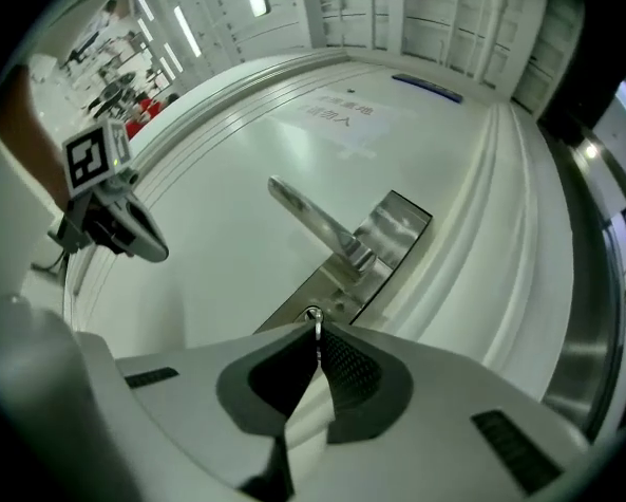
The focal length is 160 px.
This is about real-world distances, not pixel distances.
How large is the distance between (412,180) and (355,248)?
0.631ft

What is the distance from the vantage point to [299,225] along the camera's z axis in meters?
0.220

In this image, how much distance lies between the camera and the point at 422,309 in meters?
0.133

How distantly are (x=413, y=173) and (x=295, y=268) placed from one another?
0.244 m

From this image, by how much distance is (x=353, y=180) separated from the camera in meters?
0.234

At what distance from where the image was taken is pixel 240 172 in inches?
11.16

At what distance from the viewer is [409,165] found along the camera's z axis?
23.1cm

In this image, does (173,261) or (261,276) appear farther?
(173,261)

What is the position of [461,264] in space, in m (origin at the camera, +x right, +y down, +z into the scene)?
(0.162, 0.016, 0.134)

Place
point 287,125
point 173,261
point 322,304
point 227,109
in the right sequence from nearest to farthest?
point 322,304, point 173,261, point 287,125, point 227,109

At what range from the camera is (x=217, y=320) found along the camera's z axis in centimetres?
19.0

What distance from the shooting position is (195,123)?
1.430ft

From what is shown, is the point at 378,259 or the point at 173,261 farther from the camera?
the point at 173,261

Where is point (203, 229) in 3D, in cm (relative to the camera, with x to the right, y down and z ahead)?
(-19.1, -3.6, 24.8)

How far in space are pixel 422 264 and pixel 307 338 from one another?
0.157m

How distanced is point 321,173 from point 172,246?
0.305 m

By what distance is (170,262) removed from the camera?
0.238 metres

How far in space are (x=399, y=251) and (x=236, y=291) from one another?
8.40 inches

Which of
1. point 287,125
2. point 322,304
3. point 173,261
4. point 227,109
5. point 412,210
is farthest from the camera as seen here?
point 227,109

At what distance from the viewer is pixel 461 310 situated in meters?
0.113

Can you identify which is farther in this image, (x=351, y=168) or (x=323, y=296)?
(x=351, y=168)

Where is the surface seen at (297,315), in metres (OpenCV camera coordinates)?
(-0.017, 0.069, 0.165)

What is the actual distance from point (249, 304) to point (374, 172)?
270 millimetres
